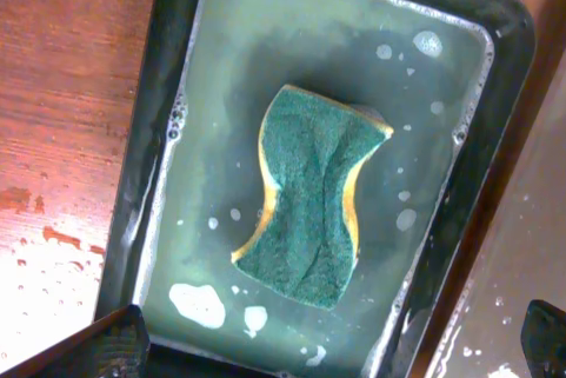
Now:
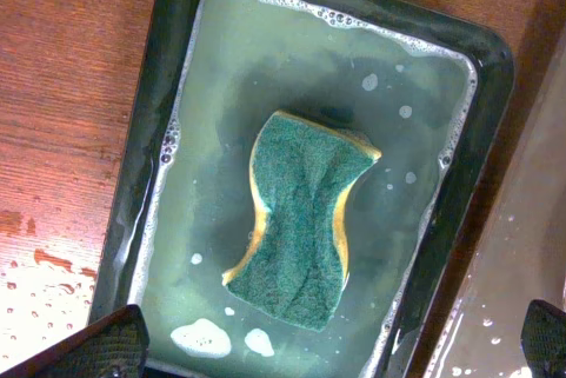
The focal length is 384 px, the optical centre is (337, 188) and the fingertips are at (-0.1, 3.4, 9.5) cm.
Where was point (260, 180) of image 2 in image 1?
[270, 156]
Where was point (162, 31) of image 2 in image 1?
[168, 1]
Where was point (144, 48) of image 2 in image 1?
[149, 20]
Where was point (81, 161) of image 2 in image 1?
[88, 138]
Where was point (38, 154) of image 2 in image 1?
[44, 131]
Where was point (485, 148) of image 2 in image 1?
[502, 123]
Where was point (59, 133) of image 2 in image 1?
[65, 109]
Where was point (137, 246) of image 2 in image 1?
[145, 224]
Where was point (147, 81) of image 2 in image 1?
[153, 55]
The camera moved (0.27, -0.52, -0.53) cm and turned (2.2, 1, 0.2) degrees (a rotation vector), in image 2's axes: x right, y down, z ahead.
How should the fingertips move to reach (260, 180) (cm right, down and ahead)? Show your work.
In image 1: (270, 156)
Lens distortion: small
With the camera's turn undone = (270, 156) rotated by (-2.2, -1, -0.2) degrees = (263, 171)
Parallax in y = 171 - 180 = -9 px, too small to triangulate
Depth ≈ 21.7 cm
Right of the camera = (x - centre x) * depth / focal length = (260 - 337) * 21.7 / 384 = -4.4 cm
Down from the camera = (y - centre y) * depth / focal length = (180 - 188) * 21.7 / 384 = -0.5 cm
From the fingertips = (right, down, depth) - fingertips = (-4.4, -0.5, 21.7) - (-0.1, 3.4, 9.5) = (-4.3, -3.9, 12.2) cm
Would closing now pinch that exact spot? no
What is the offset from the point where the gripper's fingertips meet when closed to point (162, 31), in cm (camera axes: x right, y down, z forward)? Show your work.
In image 1: (168, 1)
Lens distortion: small
With the camera's turn undone = (168, 1) rotated by (-2.2, -1, -0.2) degrees = (162, 18)
Parallax in y = 18 - 31 = -13 px
Pixels from centre = 18 - 188 = -170 px
Depth = (focal length * move down - pixels from centre * move ahead) / parallax = (384 * (-0.52) - (-170) * (-0.53)) / (-13) = (-199.68 - 90.1) / (-13) = -289.78 / (-13) = 22.3 cm
Right of the camera ≈ -10.3 cm
Down from the camera ≈ -9.3 cm
From the fingertips = (right, down, depth) - fingertips = (-10.3, -9.3, 22.3) - (-0.1, 3.4, 9.5) = (-10.2, -12.7, 12.8) cm
Would closing now pinch that exact spot? no
